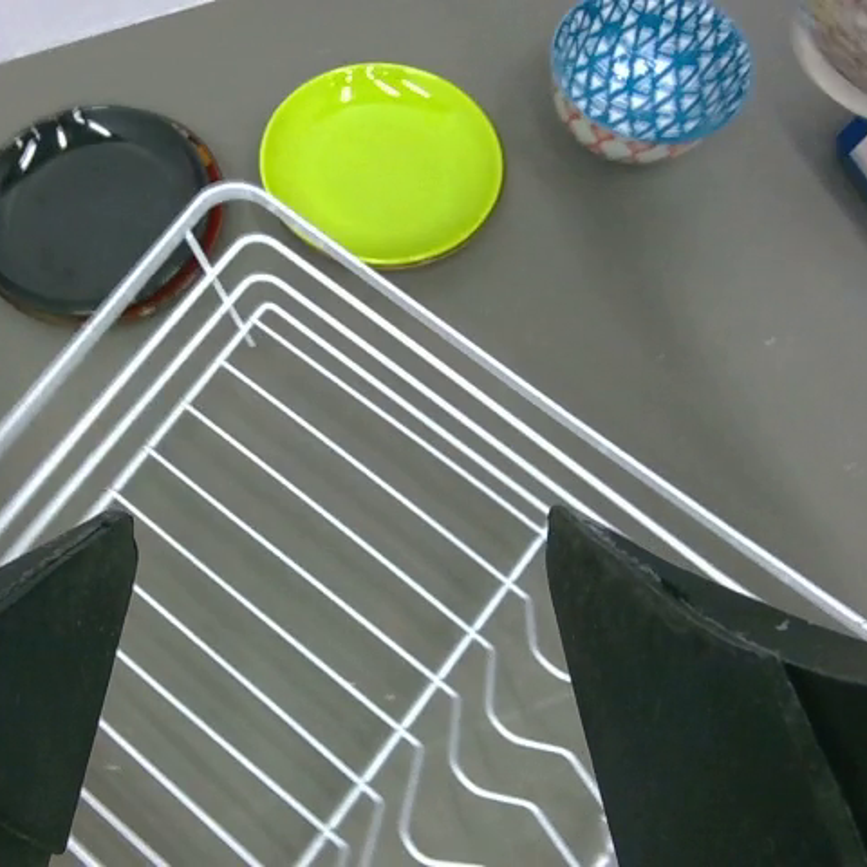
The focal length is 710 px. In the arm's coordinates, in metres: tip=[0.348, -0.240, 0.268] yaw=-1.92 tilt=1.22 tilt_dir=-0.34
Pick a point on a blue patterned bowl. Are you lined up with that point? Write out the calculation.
Blue patterned bowl: pixel (649, 74)
Where the gripper would land, going straight down: (350, 628)
Offset right in the picture ≈ 0.195 m
Offset up in the picture ≈ 0.344 m
Picture right, in the arm's axes = (cos(yaw), sin(yaw)) = (cos(-1.92), sin(-1.92)) = (-0.342, -0.940)
Picture up, in the arm's axes = (-sin(yaw), cos(yaw)) = (0.940, -0.342)
Move = offset right * picture right + offset up * picture up = 0.195 * (-0.342, -0.940) + 0.344 * (0.940, -0.342) = (0.257, -0.301) m
Goal = tip + move = (0.348, -0.240) + (0.257, -0.301) = (0.605, -0.541) m
Length of the move = sqrt(0.257^2 + (-0.301)^2) = 0.396 m
Lined up (within 0.02 m)? 0.396 >= 0.02, so no
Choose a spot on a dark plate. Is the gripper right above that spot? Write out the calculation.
Dark plate: pixel (91, 206)
Where the gripper would land, going straight down: (350, 628)
Offset right in the picture ≈ -0.163 m
Offset up in the picture ≈ 0.255 m
Picture right, in the arm's axes = (cos(yaw), sin(yaw)) = (cos(-1.92), sin(-1.92)) = (-0.342, -0.940)
Picture up, in the arm's axes = (-sin(yaw), cos(yaw)) = (0.940, -0.342)
Move = offset right * picture right + offset up * picture up = -0.163 * (-0.342, -0.940) + 0.255 * (0.940, -0.342) = (0.295, 0.066) m
Goal = tip + move = (0.348, -0.240) + (0.295, 0.066) = (0.643, -0.174) m
Length of the move = sqrt(0.295^2 + 0.066^2) = 0.302 m
Lined up (within 0.02 m)? 0.302 >= 0.02, so no
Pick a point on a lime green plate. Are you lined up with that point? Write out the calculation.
Lime green plate: pixel (382, 161)
Where the gripper would land, going straight down: (350, 628)
Offset right in the picture ≈ 0.021 m
Offset up in the picture ≈ 0.290 m
Picture right, in the arm's axes = (cos(yaw), sin(yaw)) = (cos(-1.92), sin(-1.92)) = (-0.342, -0.940)
Picture up, in the arm's axes = (-sin(yaw), cos(yaw)) = (0.940, -0.342)
Move = offset right * picture right + offset up * picture up = 0.021 * (-0.342, -0.940) + 0.290 * (0.940, -0.342) = (0.265, -0.119) m
Goal = tip + move = (0.348, -0.240) + (0.265, -0.119) = (0.613, -0.359) m
Length of the move = sqrt(0.265^2 + (-0.119)^2) = 0.290 m
Lined up (within 0.02 m)? 0.290 >= 0.02, so no
